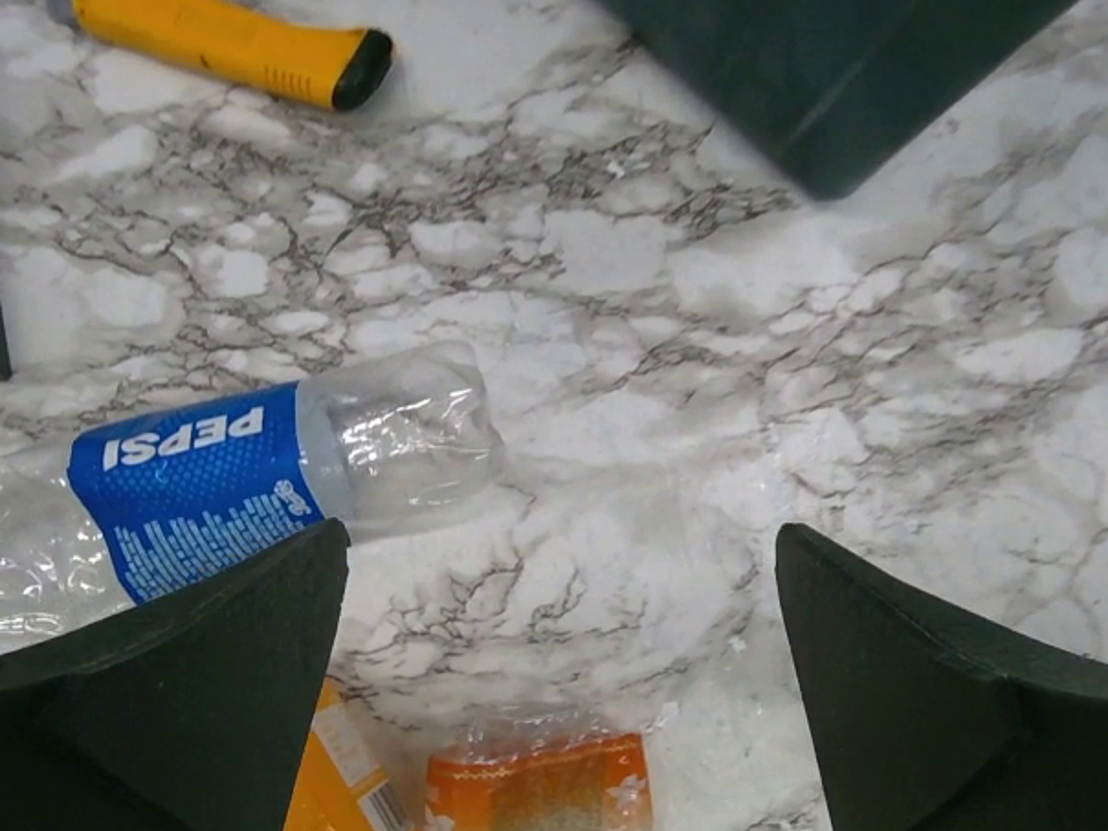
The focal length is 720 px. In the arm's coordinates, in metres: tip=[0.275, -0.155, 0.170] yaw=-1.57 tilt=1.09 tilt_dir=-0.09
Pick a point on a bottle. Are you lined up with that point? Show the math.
Bottle: at (120, 514)
Spot straight below the gripper: (507, 571)
Error right in the picture ≈ -0.133 m
Error up in the picture ≈ 0.016 m
Picture right, in the arm's axes = (cos(yaw), sin(yaw)) = (cos(-1.57), sin(-1.57)) = (0.001, -1.000)
Picture up, in the arm's axes = (-sin(yaw), cos(yaw)) = (1.000, 0.001)
Move = error right × picture right + error up × picture up = -0.133 × (0.001, -1.000) + 0.016 × (1.000, 0.001) = (0.016, 0.133) m
Target = tip + move = (0.275, -0.155) + (0.016, 0.133) = (0.291, -0.022) m
Length of the move = √(0.016² + 0.133²) = 0.134 m
Lined up (within 0.02 m)? 0.134 ≥ 0.02, so no
